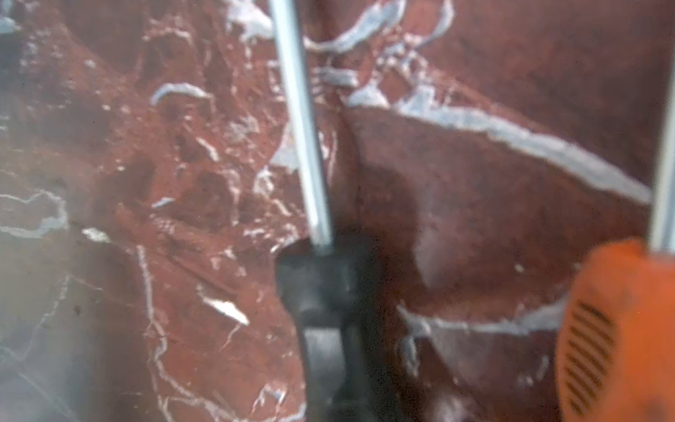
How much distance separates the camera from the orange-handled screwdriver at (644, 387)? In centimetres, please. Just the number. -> 5.3
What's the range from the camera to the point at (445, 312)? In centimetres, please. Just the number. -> 8.5
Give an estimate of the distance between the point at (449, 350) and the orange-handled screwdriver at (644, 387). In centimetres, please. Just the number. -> 3.9
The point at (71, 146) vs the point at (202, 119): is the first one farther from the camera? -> Yep.
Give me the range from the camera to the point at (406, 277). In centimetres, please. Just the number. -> 8.8
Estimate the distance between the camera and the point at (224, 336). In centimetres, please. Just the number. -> 11.8
